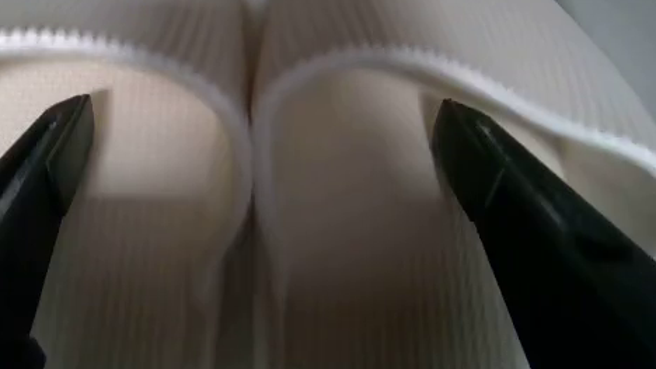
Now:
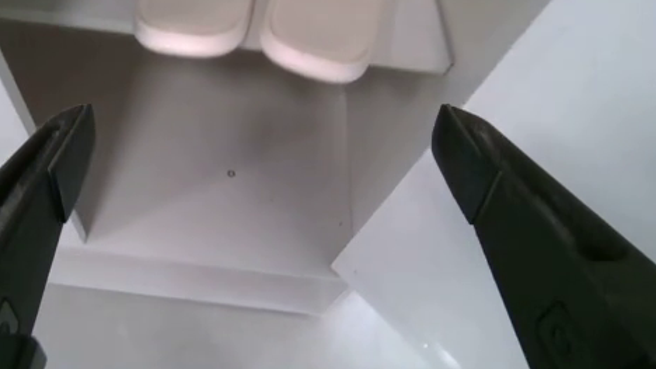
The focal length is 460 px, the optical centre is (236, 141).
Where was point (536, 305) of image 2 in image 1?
on the gripper
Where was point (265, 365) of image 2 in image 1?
out of view
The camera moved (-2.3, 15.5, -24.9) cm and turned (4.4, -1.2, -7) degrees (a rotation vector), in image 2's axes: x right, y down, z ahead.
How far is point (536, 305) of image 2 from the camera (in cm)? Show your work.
Match in image 1: it moves with the camera, so can't triangulate
Estimated depth ≈ 8.6 cm
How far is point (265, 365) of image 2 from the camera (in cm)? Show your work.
Match in image 1: out of view, so can't triangulate
Estimated depth ≈ 51.3 cm
